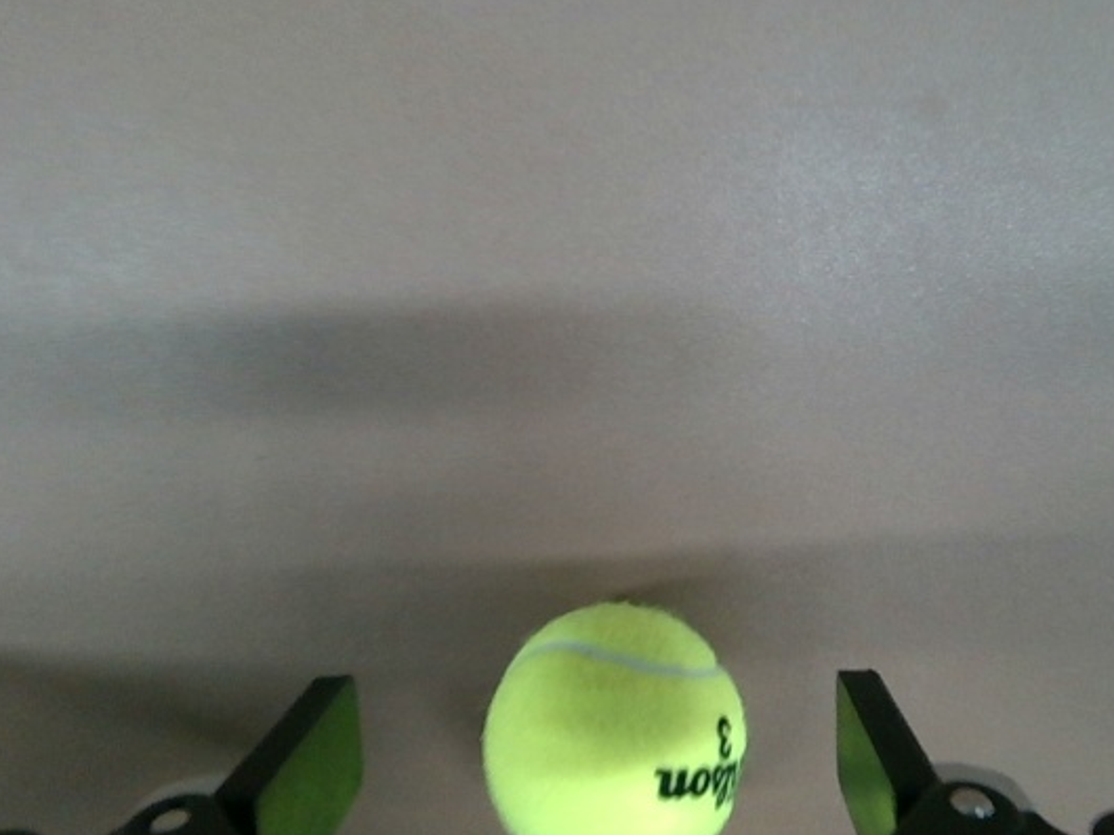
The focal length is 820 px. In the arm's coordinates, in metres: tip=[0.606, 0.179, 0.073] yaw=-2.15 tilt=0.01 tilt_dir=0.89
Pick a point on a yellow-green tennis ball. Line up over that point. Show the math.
Yellow-green tennis ball: pixel (616, 718)
Spot straight below the gripper: (612, 589)
Offset right in the picture ≈ 0.002 m
Offset up in the picture ≈ -0.018 m
Picture right, in the arm's axes = (cos(yaw), sin(yaw)) = (cos(-2.15), sin(-2.15)) = (-0.547, -0.837)
Picture up, in the arm's axes = (-sin(yaw), cos(yaw)) = (0.837, -0.547)
Move = offset right × picture right + offset up × picture up = 0.002 × (-0.547, -0.837) + (-0.018) × (0.837, -0.547) = (-0.016, 0.008) m
Goal = tip + move = (0.606, 0.179) + (-0.016, 0.008) = (0.590, 0.187) m
Distance to move = √((-0.016)² + 0.008²) = 0.018 m
Already lined up (within 0.02 m)? 0.018 < 0.02, so yes
